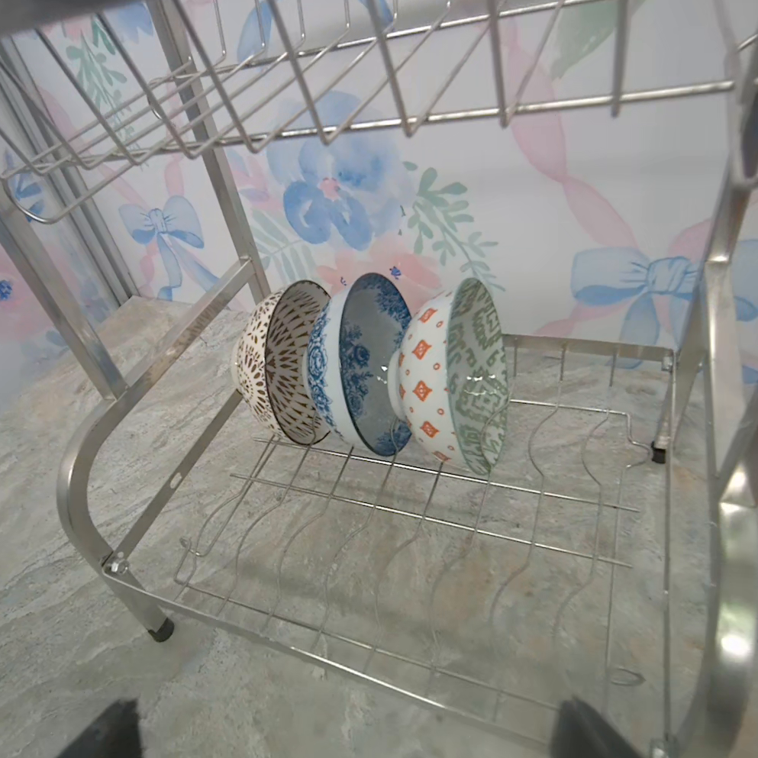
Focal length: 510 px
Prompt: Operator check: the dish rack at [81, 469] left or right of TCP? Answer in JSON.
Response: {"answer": "left"}

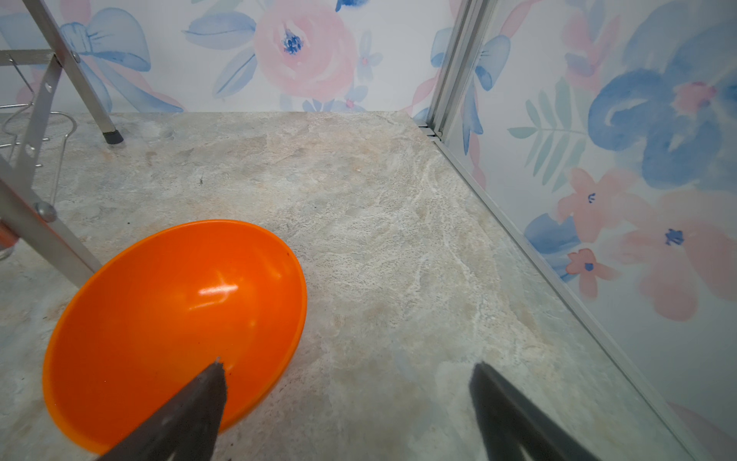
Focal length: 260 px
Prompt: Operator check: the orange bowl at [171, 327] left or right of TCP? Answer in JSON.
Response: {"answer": "left"}

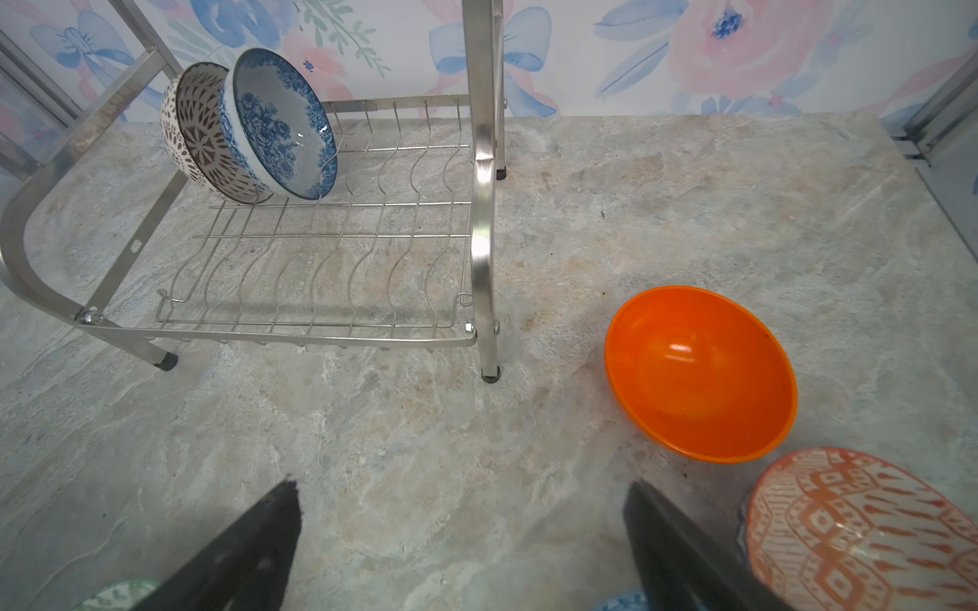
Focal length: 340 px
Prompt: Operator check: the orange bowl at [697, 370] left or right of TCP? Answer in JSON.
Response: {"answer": "right"}

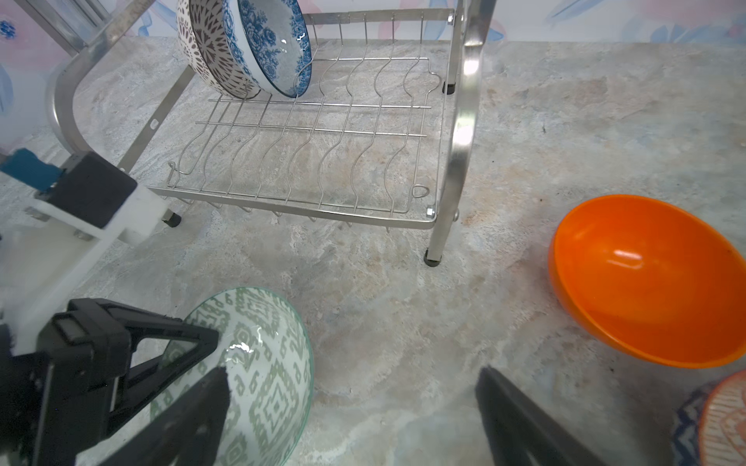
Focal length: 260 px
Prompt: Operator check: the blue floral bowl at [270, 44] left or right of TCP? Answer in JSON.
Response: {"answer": "left"}

